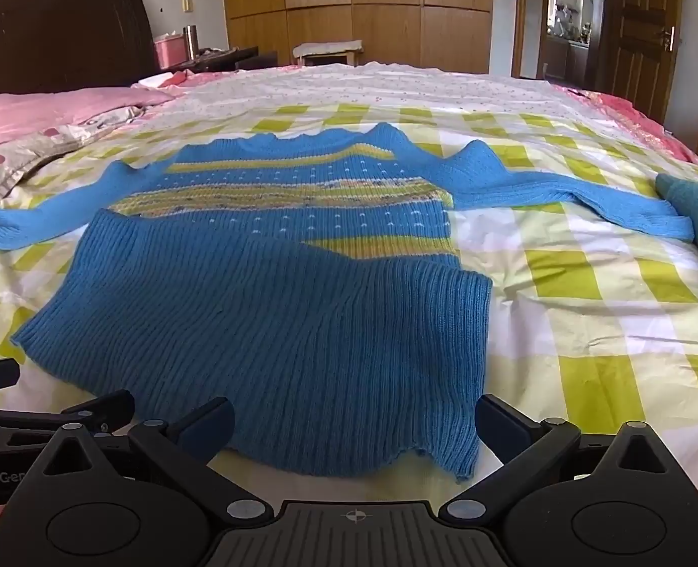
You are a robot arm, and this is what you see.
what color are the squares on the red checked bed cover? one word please green
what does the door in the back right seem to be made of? brown wood
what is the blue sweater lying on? it's lying on a bed with a checked cover.
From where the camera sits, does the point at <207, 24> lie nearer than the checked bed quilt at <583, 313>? nope
